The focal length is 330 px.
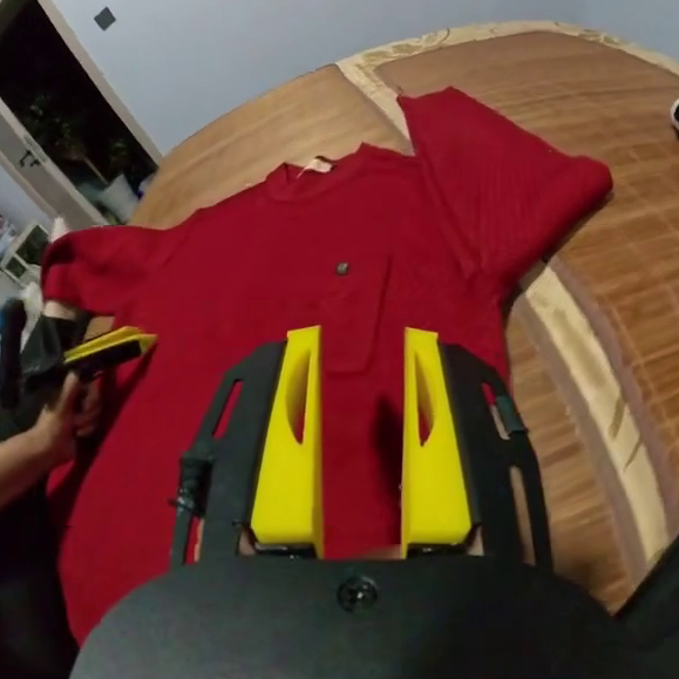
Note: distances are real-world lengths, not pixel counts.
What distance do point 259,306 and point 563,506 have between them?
1.135ft

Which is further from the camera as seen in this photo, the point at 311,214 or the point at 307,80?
the point at 307,80

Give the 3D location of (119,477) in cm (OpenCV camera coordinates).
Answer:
(-27.4, 16.6, 32.9)

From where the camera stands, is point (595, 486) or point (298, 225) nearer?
point (595, 486)

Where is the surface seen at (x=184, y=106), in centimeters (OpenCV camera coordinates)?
(-89.1, -129.9, 145.6)

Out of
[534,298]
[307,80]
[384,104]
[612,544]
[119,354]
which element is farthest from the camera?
[307,80]

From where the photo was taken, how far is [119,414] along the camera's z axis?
1.271 feet

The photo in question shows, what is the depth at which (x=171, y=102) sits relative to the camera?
1.43 meters

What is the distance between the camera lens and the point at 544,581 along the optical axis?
0.04m

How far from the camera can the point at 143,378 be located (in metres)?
0.40

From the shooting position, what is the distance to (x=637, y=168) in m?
0.26

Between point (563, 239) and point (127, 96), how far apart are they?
2.23m

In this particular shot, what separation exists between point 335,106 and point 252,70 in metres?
1.12

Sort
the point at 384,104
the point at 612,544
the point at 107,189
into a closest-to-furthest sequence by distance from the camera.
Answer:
the point at 612,544
the point at 384,104
the point at 107,189

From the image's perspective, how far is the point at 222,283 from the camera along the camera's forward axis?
430mm

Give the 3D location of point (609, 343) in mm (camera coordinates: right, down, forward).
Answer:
(207, 2, 197)

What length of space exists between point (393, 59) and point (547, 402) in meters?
1.11

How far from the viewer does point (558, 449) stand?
182 mm

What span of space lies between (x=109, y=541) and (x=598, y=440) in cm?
49.7

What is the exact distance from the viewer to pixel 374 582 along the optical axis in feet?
0.15

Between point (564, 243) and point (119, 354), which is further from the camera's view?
point (119, 354)

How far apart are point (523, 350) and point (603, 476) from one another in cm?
11.2

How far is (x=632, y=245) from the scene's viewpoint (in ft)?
0.73
